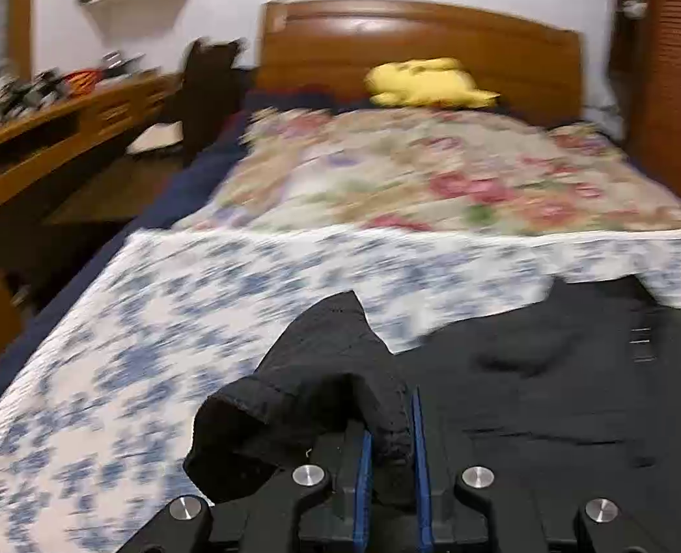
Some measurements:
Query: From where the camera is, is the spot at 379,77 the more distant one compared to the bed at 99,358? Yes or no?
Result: Yes
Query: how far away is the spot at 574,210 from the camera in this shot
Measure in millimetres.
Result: 738 millimetres
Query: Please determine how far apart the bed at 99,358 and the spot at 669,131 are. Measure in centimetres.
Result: 164.3 centimetres
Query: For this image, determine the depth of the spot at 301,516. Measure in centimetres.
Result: 6.9 centimetres
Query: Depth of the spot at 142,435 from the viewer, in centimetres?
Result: 30.2 centimetres
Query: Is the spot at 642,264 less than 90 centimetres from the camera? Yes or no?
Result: Yes
